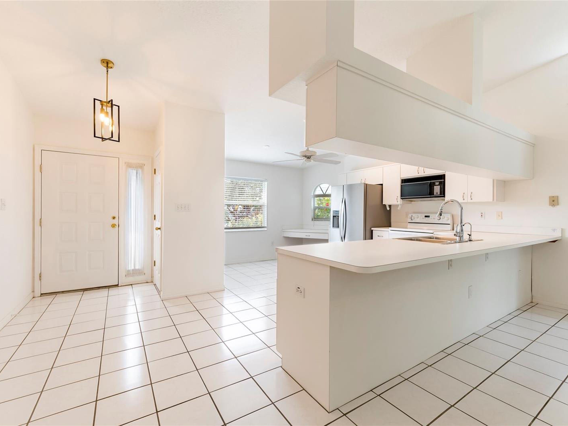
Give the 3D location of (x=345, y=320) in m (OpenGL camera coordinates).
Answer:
(0.37, -0.65, -1.62)

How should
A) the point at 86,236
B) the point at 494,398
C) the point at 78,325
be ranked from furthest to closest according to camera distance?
the point at 86,236, the point at 78,325, the point at 494,398

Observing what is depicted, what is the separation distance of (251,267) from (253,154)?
2515 millimetres

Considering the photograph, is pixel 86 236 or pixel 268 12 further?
pixel 86 236

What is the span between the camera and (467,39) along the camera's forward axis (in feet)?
7.62

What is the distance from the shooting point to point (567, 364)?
2.01m

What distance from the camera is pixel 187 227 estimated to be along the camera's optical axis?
12.2 ft

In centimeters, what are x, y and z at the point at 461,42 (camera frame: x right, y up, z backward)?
(156, 150, -237)

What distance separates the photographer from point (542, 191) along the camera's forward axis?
3291mm

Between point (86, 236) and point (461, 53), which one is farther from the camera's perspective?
point (86, 236)

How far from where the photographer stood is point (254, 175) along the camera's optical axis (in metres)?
6.83

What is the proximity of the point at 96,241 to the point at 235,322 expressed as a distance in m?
2.76

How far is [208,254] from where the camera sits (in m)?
3.89

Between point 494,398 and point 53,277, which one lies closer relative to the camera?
point 494,398

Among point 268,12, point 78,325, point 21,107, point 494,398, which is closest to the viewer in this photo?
point 494,398

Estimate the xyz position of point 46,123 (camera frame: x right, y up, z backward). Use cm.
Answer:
(-341, 128, -392)

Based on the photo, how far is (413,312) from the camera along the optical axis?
198cm

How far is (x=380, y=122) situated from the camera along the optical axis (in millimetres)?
1666

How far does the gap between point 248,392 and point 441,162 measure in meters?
2.22

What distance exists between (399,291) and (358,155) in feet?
3.34

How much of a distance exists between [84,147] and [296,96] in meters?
3.83

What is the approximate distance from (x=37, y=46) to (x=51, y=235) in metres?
2.58

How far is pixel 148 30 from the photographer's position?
7.23 feet
